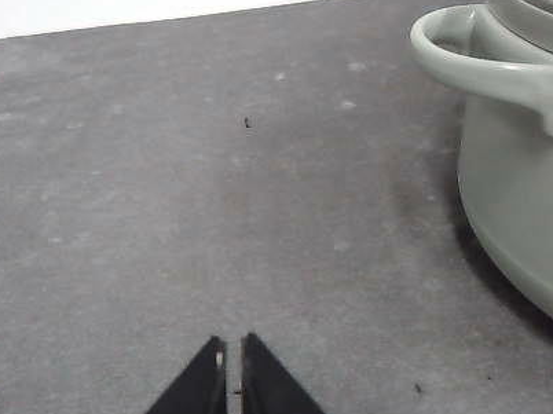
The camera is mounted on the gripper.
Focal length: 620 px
Say whether the surface at (57, 361) sits closer to the lens than the surface at (84, 204) does. True or false?
=> True
Say whether the surface at (304, 44) sits closer to the lens than the dark grey tabletop @ (102, 231) does. True or false?
=> False
Say whether the surface at (102, 178) sits closer to the lens than the surface at (116, 125) does. True or false?
=> True
